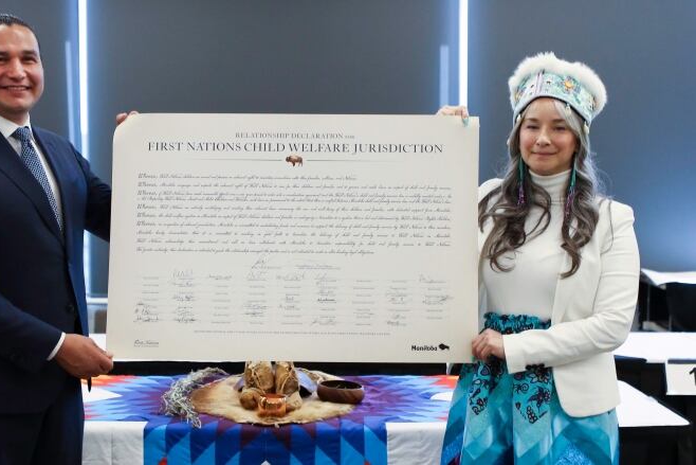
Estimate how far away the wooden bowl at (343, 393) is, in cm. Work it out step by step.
Edges: (316, 389), (364, 393)
Physical size ≈ 14.9 cm
Size in pixels = √((364 − 316)² + (393 − 389)²) = 48 px
Focal length ≈ 740 px
Distance = focal length × physical size ÷ size in pixels = 740 × 14.9 ÷ 48 = 229.7 cm
